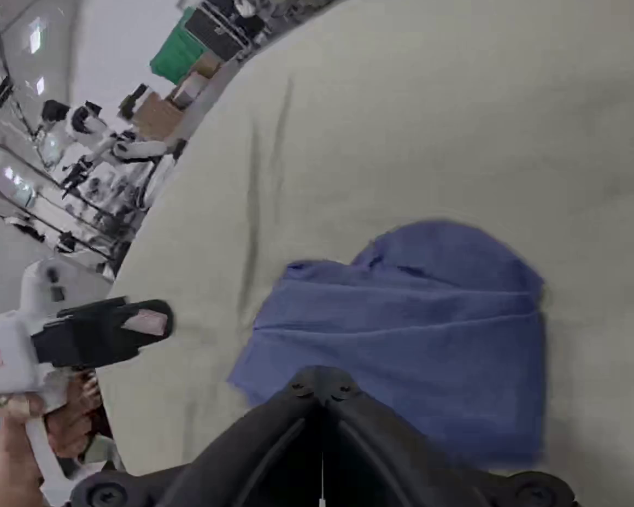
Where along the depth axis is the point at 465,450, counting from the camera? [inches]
6
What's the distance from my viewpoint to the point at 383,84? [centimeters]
41
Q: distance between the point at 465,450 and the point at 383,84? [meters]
0.45
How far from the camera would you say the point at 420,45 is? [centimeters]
40
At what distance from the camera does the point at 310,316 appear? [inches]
11
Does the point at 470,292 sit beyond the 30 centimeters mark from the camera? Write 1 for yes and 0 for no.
0
